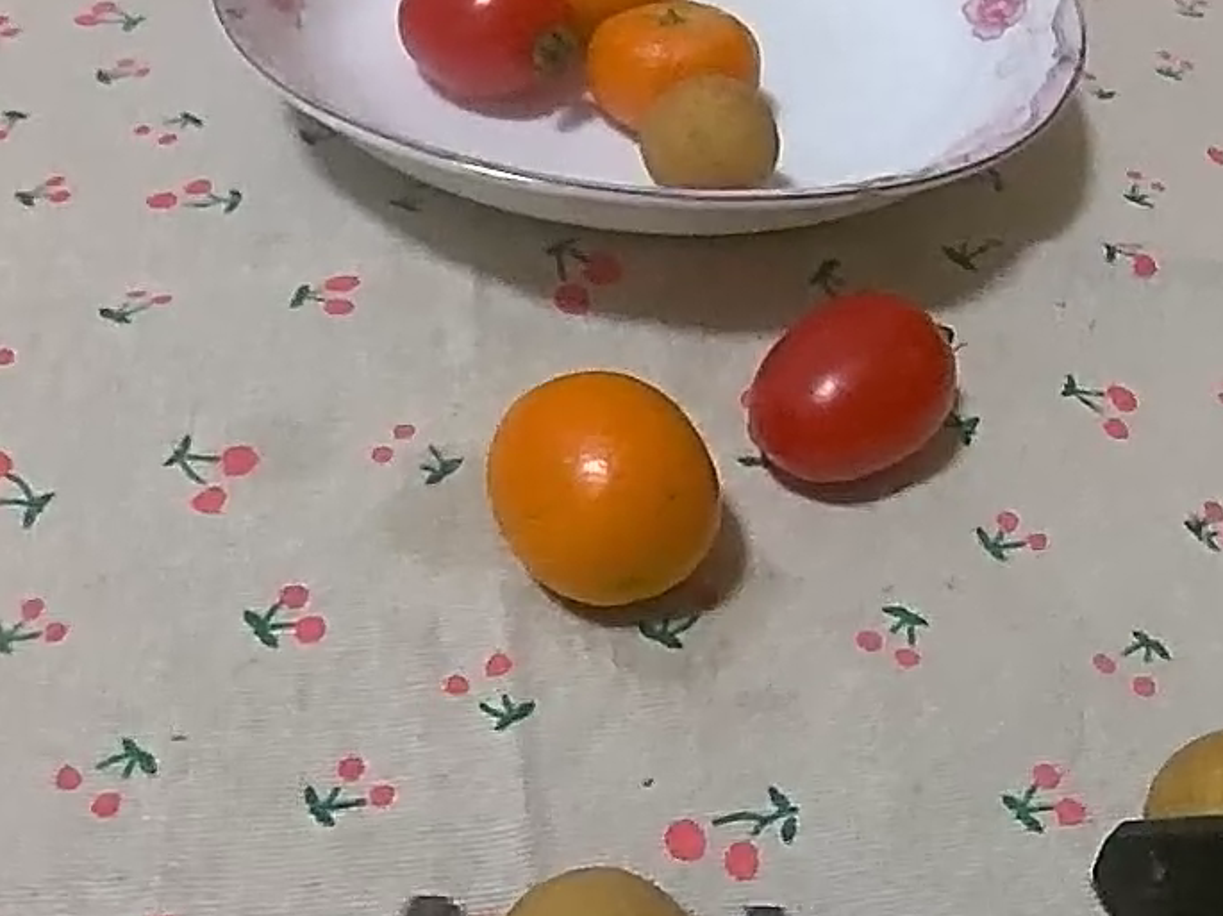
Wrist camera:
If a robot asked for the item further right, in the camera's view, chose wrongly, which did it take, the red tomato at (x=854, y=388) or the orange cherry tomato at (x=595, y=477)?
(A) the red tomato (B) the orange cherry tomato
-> (B)
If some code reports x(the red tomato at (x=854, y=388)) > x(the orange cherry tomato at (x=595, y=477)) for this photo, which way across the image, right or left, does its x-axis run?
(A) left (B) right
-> (B)
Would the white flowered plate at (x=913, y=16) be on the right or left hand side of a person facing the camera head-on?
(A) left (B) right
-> (A)
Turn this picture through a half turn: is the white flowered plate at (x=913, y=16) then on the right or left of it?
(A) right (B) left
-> (B)
